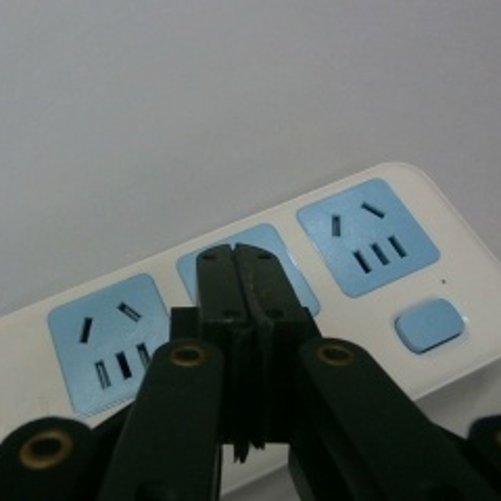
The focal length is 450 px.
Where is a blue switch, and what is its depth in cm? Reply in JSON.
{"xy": [431, 322], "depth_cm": 13.1}
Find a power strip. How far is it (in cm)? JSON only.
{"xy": [406, 289], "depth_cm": 13.8}
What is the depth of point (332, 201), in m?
0.153
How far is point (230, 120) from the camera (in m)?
0.212
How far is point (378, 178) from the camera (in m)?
0.157
